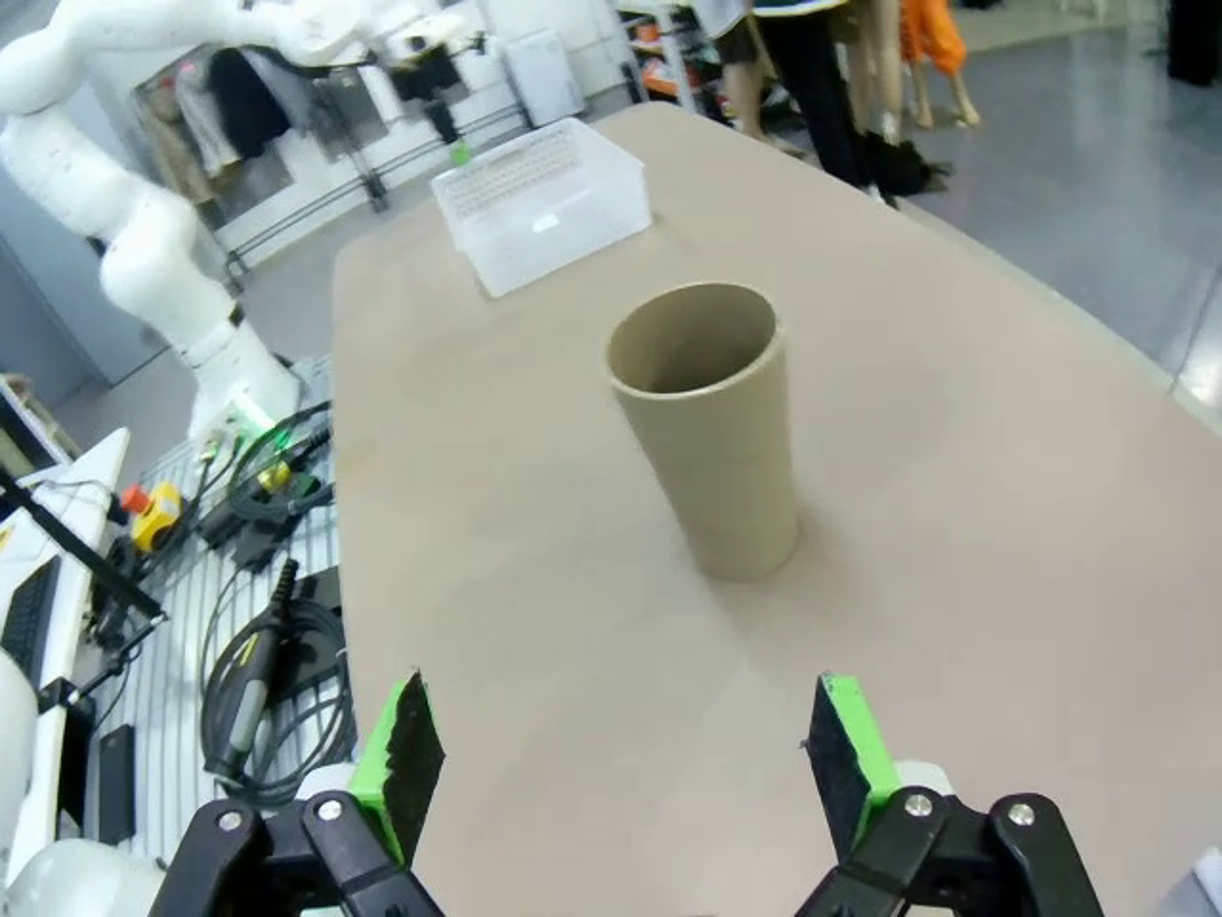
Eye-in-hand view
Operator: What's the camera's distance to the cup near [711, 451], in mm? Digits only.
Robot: 313
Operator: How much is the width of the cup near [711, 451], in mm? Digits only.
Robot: 70
